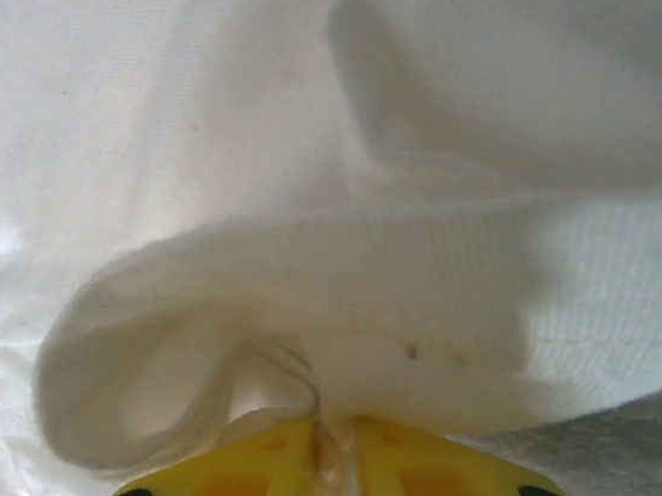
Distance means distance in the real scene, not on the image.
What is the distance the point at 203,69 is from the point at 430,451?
0.250 ft

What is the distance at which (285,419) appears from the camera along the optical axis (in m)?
0.098

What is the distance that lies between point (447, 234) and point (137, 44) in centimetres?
7.0

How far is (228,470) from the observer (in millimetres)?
70

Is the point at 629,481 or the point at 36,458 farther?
the point at 36,458

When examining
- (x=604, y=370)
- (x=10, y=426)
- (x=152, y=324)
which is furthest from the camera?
(x=10, y=426)

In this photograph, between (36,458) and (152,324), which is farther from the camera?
(36,458)

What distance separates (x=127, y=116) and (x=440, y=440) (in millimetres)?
90

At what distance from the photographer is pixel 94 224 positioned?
0.125 meters

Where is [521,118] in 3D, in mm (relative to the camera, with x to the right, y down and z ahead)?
(25, -17, 62)

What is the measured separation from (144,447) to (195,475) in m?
0.055

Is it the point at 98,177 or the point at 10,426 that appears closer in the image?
the point at 98,177

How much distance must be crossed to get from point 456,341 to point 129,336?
0.067 metres

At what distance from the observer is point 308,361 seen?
9.1cm

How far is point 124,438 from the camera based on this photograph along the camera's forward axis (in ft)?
0.376

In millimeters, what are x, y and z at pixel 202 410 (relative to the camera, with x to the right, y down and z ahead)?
(-30, 38, 107)

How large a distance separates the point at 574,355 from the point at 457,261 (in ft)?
0.069

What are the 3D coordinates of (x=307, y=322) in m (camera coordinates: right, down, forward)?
(-0.004, 0.014, 0.085)

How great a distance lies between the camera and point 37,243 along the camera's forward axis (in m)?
0.147

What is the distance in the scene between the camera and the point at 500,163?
0.066 metres

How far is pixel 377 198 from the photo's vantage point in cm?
7.6

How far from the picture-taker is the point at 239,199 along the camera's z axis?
0.311ft

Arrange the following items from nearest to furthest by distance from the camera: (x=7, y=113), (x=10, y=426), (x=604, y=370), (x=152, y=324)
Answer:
(x=604, y=370), (x=152, y=324), (x=7, y=113), (x=10, y=426)
